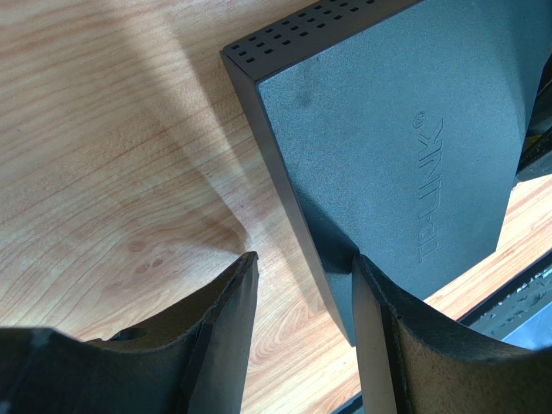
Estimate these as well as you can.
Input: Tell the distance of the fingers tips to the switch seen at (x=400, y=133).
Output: Roughly 6.2 cm.
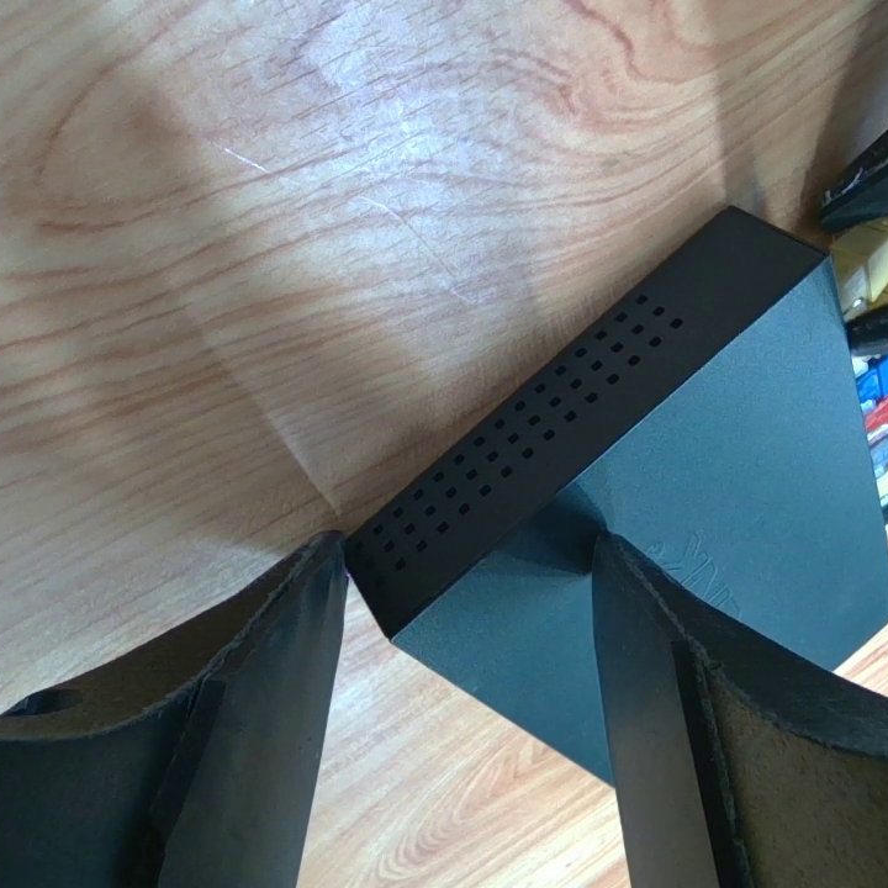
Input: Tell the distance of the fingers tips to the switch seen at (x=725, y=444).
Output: Roughly 5.4 cm.
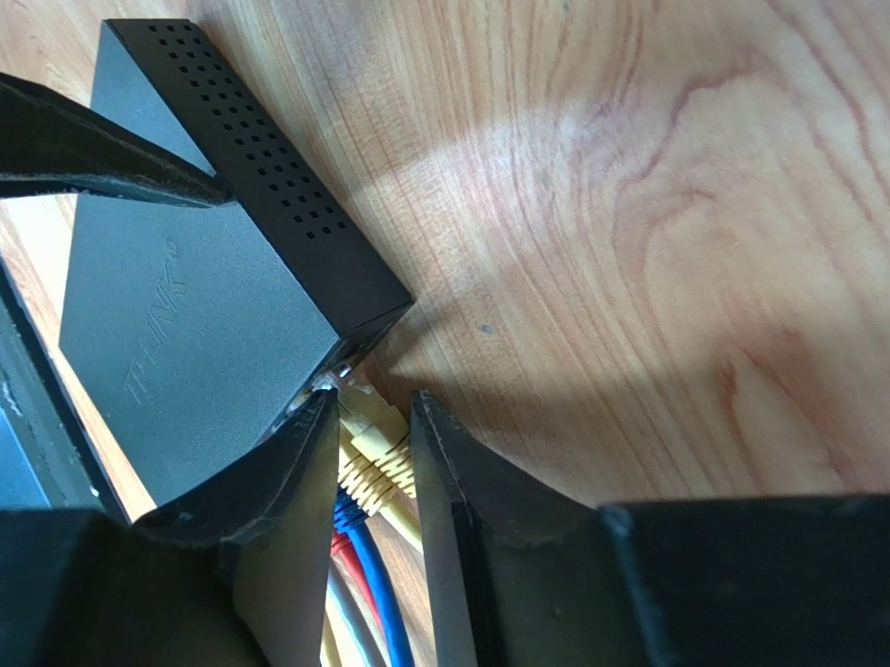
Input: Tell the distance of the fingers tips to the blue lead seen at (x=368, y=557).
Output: Roughly 5.1 cm.
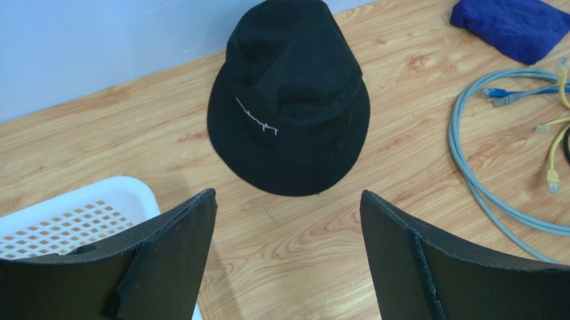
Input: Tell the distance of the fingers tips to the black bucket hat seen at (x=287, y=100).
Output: Roughly 17.7 cm.
